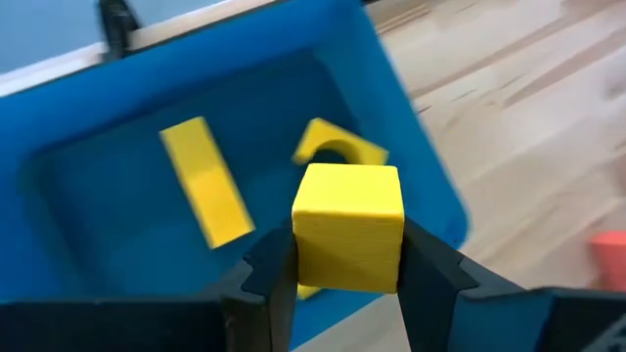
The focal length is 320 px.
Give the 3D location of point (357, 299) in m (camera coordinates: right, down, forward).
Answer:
(0.025, 0.073, 0.190)

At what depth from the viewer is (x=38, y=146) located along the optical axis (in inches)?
8.17

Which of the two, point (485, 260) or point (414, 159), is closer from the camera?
point (414, 159)

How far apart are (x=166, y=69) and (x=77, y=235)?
12.9 centimetres

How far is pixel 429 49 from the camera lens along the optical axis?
0.290 meters

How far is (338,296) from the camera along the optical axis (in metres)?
0.204

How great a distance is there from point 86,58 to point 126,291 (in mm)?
173

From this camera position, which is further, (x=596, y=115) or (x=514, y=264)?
(x=596, y=115)

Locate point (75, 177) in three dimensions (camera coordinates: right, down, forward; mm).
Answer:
(-168, -1, 220)

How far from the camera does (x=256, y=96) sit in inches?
9.90

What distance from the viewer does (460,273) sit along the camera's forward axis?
68mm

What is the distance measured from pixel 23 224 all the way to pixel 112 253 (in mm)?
53

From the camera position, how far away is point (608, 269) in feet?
0.946

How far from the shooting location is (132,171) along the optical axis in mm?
228

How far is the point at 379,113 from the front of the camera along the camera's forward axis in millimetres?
237

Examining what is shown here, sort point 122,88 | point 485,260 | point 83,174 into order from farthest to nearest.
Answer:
1. point 485,260
2. point 83,174
3. point 122,88

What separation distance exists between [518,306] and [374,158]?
192mm

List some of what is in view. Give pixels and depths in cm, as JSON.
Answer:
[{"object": "yellow block", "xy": [347, 215], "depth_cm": 8.5}, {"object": "yellow bar", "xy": [201, 181], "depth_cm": 22.1}]
